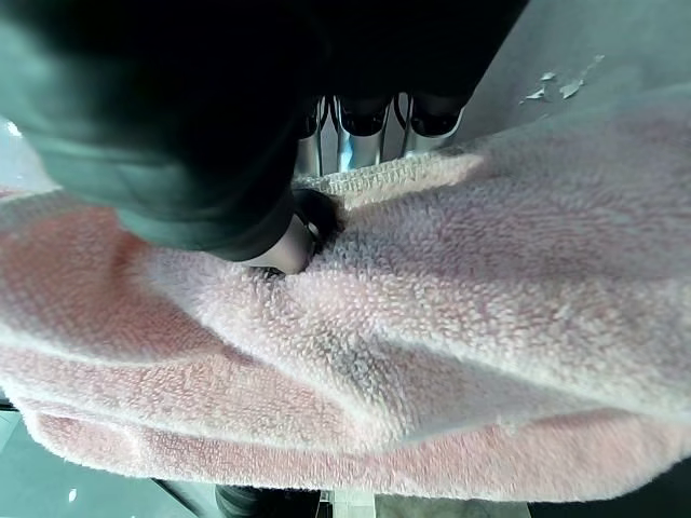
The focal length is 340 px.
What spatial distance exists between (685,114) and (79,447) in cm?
25.5

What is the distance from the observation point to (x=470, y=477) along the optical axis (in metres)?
0.130

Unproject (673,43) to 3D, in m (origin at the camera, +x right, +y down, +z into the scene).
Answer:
(0.147, -0.099, 0.140)

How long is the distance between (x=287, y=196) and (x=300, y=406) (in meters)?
0.062

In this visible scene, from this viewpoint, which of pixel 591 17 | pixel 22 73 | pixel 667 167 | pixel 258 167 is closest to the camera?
pixel 22 73

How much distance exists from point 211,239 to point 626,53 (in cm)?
19.1

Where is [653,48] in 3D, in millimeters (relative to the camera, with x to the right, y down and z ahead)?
(140, -98, 143)

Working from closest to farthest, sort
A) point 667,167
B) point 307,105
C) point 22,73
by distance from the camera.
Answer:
point 22,73 → point 307,105 → point 667,167

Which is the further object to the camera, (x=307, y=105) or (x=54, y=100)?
(x=307, y=105)

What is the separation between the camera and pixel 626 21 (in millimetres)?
137

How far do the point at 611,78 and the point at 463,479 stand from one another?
18.3 centimetres

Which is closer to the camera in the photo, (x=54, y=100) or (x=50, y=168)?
(x=54, y=100)

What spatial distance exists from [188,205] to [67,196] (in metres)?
0.054

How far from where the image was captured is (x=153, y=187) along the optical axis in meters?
0.054

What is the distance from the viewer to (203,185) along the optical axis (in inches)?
2.10

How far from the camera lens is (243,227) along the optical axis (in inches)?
2.93

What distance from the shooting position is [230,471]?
135mm

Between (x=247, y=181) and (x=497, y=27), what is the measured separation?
0.074 m

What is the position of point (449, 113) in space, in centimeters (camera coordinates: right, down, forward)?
(4.1, -5.4, 11.4)

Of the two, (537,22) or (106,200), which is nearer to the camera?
(106,200)

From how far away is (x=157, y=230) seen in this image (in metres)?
0.071

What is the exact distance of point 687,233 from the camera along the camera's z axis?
0.090 m

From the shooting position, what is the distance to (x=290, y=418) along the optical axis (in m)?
0.106
